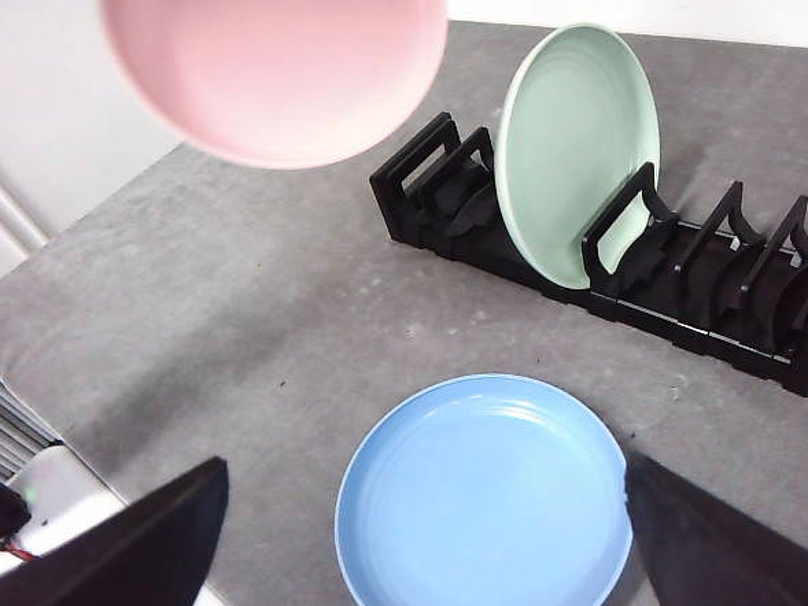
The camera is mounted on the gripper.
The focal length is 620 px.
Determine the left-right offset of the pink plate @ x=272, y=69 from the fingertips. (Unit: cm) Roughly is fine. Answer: Left 9 cm.
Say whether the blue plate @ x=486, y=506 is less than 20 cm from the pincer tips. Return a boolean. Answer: False
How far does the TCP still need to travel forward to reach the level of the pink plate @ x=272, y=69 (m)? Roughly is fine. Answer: 0.30 m.
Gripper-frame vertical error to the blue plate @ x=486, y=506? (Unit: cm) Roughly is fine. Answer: Down 20 cm.
